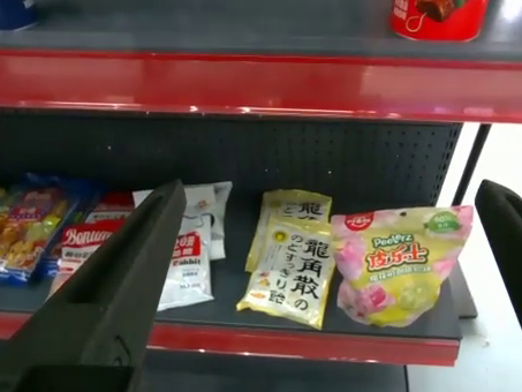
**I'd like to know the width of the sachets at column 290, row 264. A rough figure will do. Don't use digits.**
Twelve centimetres.

